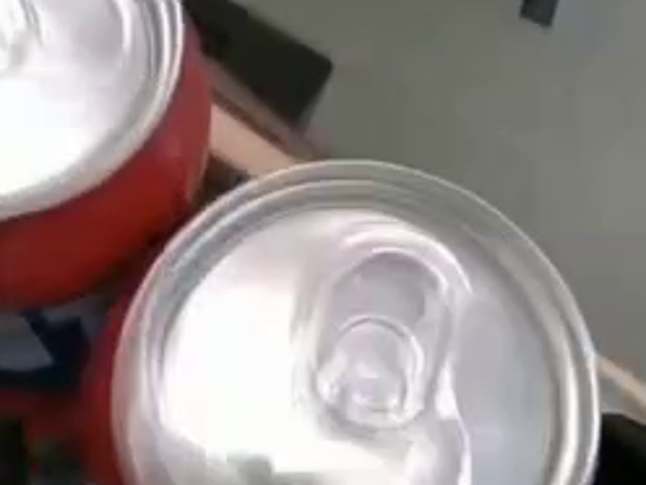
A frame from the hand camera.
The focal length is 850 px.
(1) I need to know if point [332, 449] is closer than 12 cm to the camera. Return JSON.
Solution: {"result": true}
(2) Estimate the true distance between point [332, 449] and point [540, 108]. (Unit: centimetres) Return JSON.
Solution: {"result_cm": 133.2}
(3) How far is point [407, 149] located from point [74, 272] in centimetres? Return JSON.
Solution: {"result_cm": 118.6}
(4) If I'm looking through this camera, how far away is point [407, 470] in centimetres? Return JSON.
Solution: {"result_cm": 9.3}
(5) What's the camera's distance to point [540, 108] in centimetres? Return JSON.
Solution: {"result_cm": 136.4}
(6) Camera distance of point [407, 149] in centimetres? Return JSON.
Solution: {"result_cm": 127.3}
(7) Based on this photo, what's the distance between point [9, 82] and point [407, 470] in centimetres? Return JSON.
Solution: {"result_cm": 6.7}
